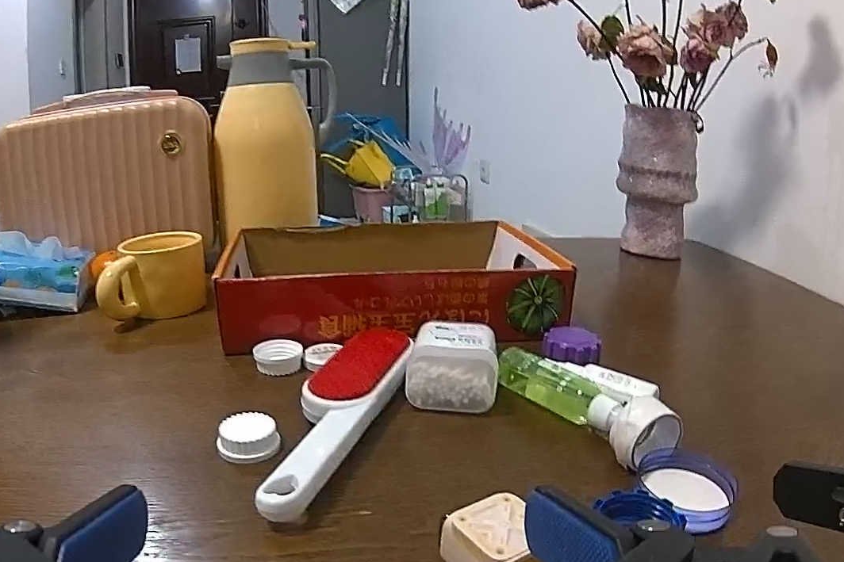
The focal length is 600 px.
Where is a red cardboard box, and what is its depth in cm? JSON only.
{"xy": [311, 286], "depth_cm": 50.0}
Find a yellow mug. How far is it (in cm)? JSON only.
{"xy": [157, 279], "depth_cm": 60.1}
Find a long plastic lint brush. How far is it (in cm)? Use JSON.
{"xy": [342, 397], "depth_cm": 39.1}
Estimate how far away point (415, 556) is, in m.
0.29
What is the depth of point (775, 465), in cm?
32.7
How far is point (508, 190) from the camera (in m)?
1.95
